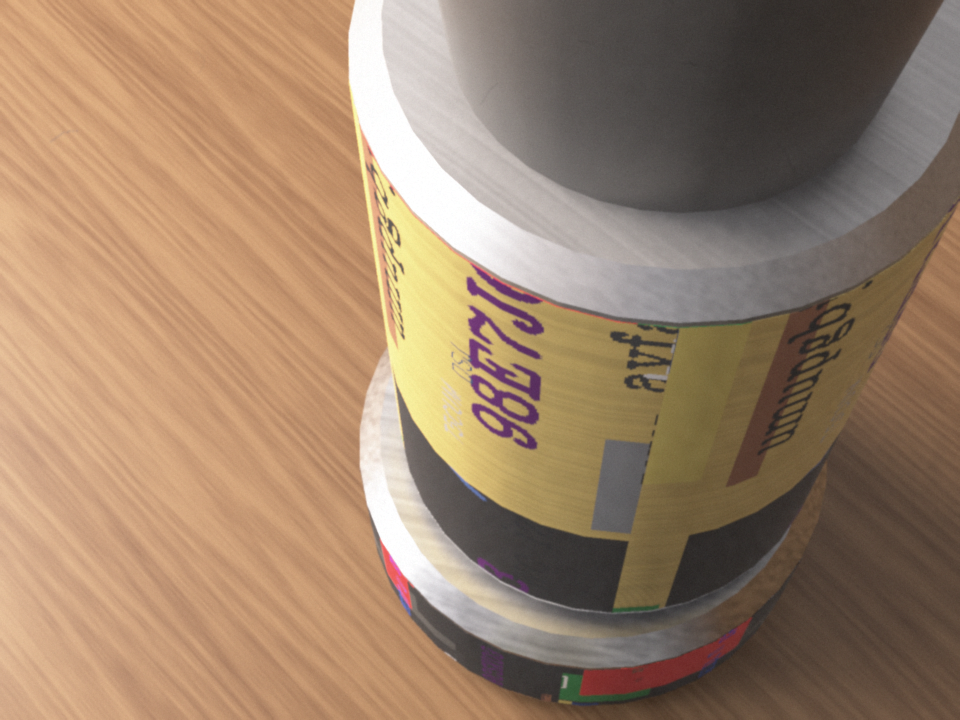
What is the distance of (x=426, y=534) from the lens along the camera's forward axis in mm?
252

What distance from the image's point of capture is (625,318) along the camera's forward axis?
0.151 metres

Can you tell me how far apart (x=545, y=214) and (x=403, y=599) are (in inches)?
5.35

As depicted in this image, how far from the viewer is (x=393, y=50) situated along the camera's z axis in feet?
0.530

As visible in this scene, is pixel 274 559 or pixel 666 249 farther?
pixel 274 559

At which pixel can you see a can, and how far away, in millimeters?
(630, 331), 153 millimeters

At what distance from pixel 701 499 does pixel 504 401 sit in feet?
0.115

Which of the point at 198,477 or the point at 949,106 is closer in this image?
the point at 949,106

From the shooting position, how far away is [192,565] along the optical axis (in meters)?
0.287

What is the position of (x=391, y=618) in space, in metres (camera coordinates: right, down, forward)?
(-0.017, 0.050, 0.282)

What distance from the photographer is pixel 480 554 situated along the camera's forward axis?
0.239 m

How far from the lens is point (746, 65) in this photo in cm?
12.5

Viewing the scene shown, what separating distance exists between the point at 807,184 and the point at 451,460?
78 mm

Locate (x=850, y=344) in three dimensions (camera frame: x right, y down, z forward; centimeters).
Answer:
(4.3, -0.2, 16.9)

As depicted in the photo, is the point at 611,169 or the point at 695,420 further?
the point at 695,420

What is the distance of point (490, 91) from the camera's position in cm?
14.7

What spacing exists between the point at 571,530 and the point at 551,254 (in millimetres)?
69

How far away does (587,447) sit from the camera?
0.182 m
